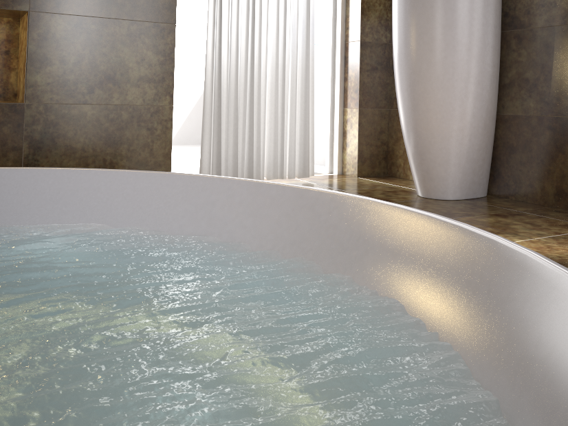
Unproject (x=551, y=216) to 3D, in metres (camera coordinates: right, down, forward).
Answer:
(0.96, 0.01, 2.16)

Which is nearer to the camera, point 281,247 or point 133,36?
point 281,247

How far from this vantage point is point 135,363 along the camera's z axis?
0.76m

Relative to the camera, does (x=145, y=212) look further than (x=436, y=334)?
Yes

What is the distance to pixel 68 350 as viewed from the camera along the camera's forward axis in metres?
0.80

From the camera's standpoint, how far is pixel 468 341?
801 mm

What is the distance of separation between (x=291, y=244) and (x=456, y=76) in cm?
135

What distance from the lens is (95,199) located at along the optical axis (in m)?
1.48

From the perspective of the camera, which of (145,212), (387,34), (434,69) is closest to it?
(145,212)

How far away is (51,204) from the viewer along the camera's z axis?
1.48 meters

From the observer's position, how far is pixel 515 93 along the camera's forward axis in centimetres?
242

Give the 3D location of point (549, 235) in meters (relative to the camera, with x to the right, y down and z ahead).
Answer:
(0.81, 0.07, 1.86)

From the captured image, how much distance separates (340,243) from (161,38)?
1.67 meters

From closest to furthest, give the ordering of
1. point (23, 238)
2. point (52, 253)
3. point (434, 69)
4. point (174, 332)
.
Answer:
1. point (174, 332)
2. point (52, 253)
3. point (23, 238)
4. point (434, 69)

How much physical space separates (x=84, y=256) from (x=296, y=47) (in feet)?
6.01

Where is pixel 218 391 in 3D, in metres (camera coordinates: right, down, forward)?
(-0.07, 0.19, 0.70)

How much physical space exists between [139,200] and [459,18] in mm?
1458

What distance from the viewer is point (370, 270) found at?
3.51 ft

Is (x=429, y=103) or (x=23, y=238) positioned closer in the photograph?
(x=23, y=238)

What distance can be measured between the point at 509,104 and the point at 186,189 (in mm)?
1607

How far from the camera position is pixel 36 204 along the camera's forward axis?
1480 millimetres

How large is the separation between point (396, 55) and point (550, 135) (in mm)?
685

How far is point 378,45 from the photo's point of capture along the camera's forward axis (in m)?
3.04
